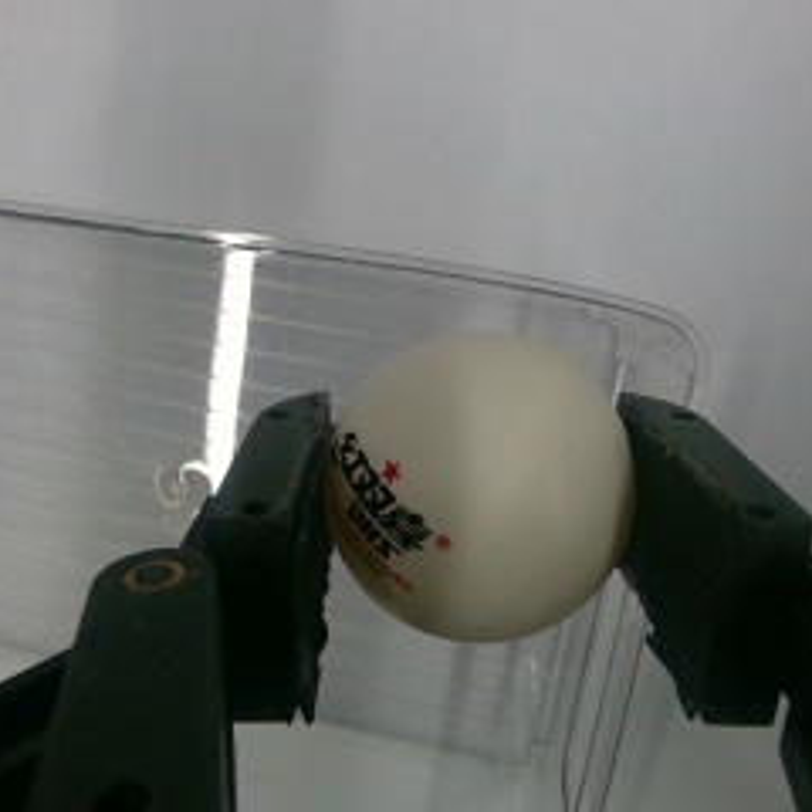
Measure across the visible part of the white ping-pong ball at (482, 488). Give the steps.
True size ≈ 3.3 cm
Edge pixels: (329, 488), (634, 488)
Size in pixels = 634 − 329 = 305 px
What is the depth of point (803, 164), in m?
0.190
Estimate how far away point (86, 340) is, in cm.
22.8
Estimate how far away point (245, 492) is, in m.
0.072
